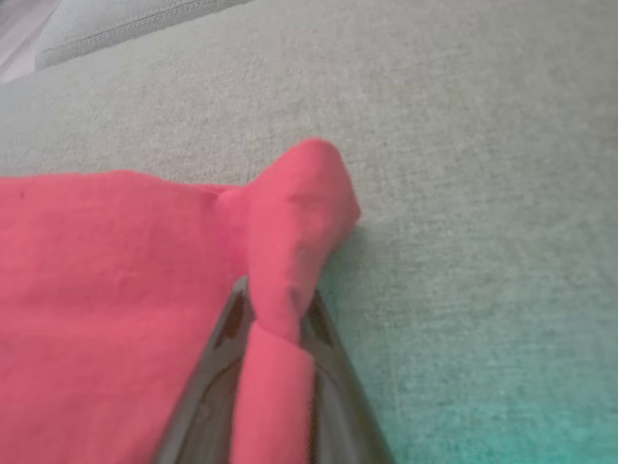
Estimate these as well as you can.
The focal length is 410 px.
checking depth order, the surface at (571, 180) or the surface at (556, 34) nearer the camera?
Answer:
The nearer one is the surface at (571, 180).
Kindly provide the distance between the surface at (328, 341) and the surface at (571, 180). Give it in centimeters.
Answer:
Around 7.5 centimetres, point to point.
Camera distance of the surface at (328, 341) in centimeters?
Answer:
Maybe 7.5 centimetres.
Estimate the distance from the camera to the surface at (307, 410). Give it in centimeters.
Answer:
That's 6.4 centimetres.
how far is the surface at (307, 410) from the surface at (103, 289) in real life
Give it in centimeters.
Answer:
They're about 5.2 centimetres apart.
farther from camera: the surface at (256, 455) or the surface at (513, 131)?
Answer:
The surface at (513, 131) lies farther out.
